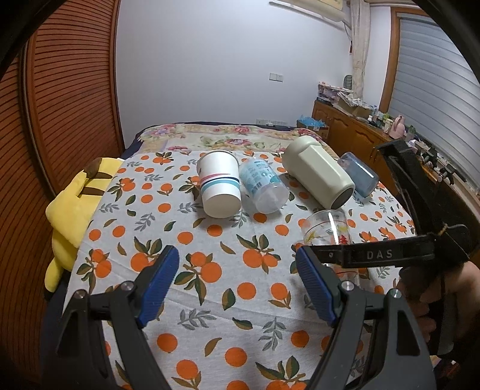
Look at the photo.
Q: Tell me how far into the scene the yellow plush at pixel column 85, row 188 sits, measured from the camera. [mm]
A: 401 mm
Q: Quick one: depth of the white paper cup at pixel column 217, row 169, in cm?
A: 25.6 cm
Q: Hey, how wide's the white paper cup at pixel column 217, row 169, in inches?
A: 2.1 in
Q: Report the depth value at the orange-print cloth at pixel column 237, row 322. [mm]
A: 156 mm
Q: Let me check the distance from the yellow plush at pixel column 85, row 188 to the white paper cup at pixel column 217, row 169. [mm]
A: 440 mm
